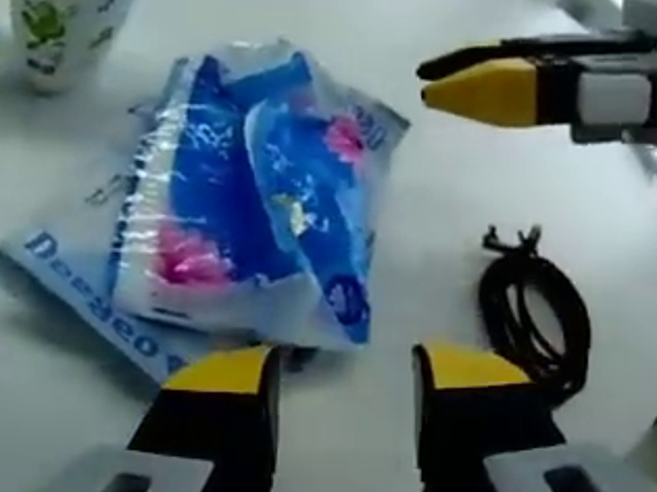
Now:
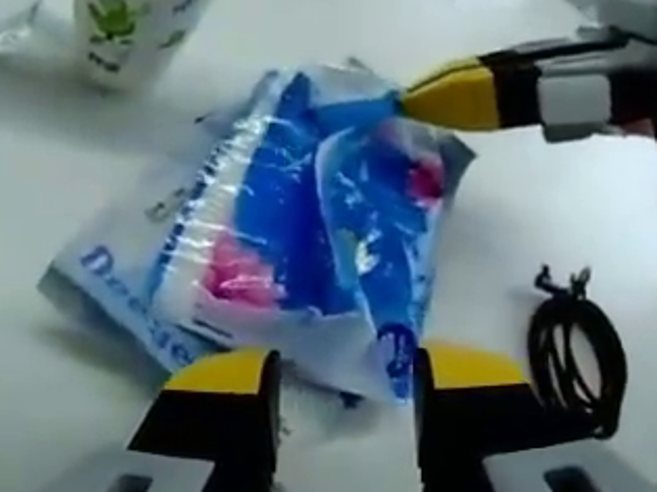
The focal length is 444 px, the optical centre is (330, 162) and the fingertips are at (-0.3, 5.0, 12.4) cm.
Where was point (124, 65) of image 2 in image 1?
[58, 66]
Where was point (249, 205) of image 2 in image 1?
[183, 189]
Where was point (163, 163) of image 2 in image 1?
[100, 153]
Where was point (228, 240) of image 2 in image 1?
[170, 227]
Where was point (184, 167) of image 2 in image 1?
[119, 157]
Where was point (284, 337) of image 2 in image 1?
[235, 307]
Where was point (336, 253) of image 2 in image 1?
[273, 218]
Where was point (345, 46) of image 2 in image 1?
[275, 27]
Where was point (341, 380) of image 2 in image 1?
[294, 337]
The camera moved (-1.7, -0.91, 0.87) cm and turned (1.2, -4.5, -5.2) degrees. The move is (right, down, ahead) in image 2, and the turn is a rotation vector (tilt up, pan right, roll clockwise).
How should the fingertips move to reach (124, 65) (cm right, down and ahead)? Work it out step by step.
In image 1: (58, 66)
Lens distortion: too large to triangulate
Estimated depth ≈ 17.1 cm
Right of the camera ≈ -8.8 cm
Down from the camera ≈ -4.1 cm
Offset = (right, down, depth) − fingertips = (-8.8, -4.1, 17.1) − (-0.3, 5.0, 12.4) = (-8.5, -9.1, 4.7) cm
Would closing now pinch that exact spot? no
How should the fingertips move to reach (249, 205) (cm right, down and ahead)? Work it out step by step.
In image 1: (183, 189)
Lens distortion: too large to triangulate
Estimated depth ≈ 16.7 cm
Right of the camera = (x − centre x) × depth / focal length = (249 − 330) × 16.7 / 444 = -3.0 cm
Down from the camera = (y − centre y) × depth / focal length = (205 − 162) × 16.7 / 444 = 1.6 cm
Offset = (right, down, depth) − fingertips = (-3.0, 1.6, 16.7) − (-0.3, 5.0, 12.4) = (-2.7, -3.4, 4.3) cm
Would closing now pinch that exact spot? no
